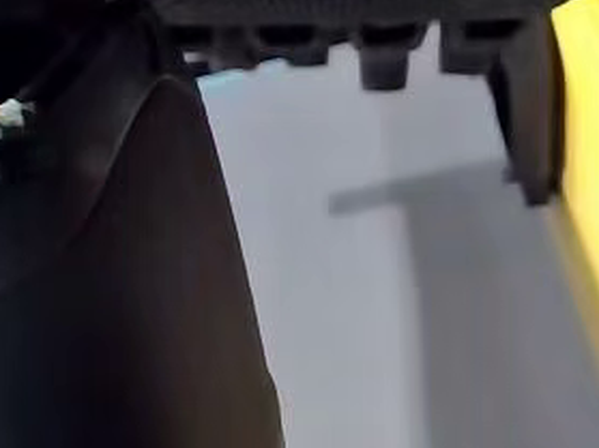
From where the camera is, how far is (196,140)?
8.0 centimetres

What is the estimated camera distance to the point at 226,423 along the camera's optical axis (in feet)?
0.263

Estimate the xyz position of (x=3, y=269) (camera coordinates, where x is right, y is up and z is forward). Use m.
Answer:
(-0.025, -0.004, 0.055)

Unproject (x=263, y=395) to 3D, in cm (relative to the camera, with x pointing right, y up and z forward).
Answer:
(-0.5, -2.4, 9.7)

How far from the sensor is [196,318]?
7.4 centimetres

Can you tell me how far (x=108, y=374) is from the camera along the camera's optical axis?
6.2 cm

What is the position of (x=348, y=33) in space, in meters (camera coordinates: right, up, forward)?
(0.007, 0.028, 0.094)

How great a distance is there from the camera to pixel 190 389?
0.072m

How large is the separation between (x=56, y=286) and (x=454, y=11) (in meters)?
0.055

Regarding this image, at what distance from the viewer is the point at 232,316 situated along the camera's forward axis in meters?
0.086

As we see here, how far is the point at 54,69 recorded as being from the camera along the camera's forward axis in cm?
5.9

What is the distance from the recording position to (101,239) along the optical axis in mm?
61

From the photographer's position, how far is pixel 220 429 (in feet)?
0.258
